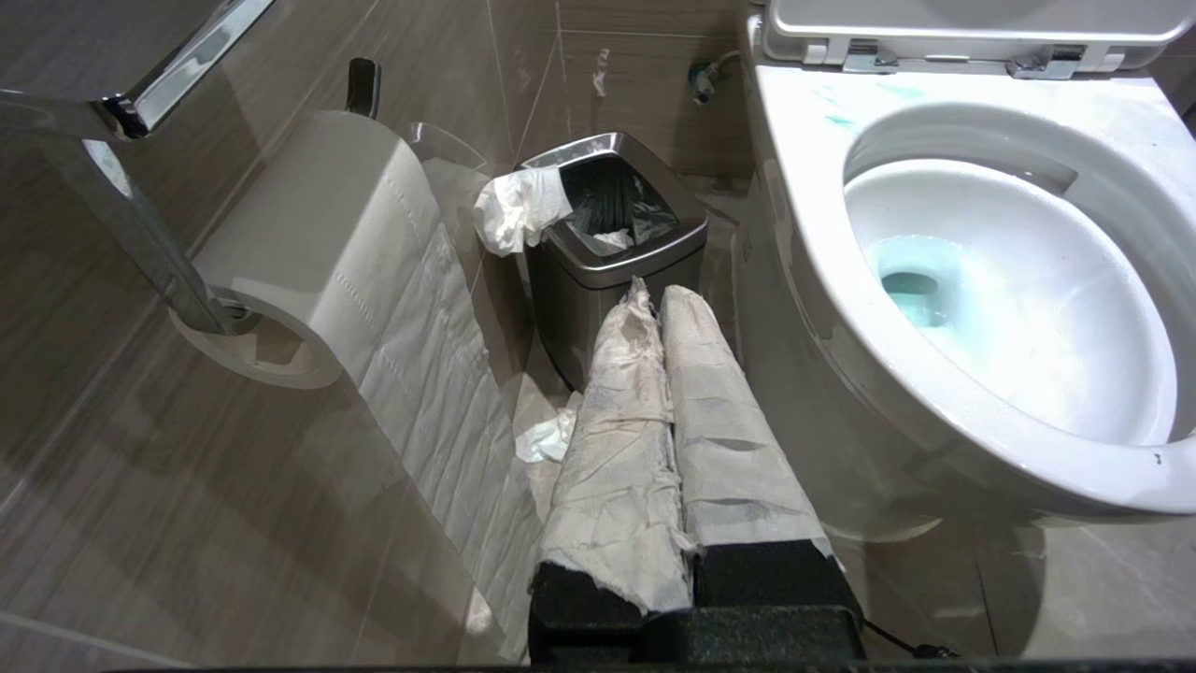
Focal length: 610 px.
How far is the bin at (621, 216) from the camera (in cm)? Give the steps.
Actual span ≈ 23.2 cm
Edge pixels: (531, 295), (672, 172)
Apparent span = √((672 − 531)² + (295 − 172)²) = 187 px
Depth = focal length × actual span ÷ apparent span = 610 × 23.2 ÷ 187 = 75.7 cm
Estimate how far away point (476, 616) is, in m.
0.742
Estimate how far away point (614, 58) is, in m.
1.029
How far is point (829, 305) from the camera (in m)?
0.457
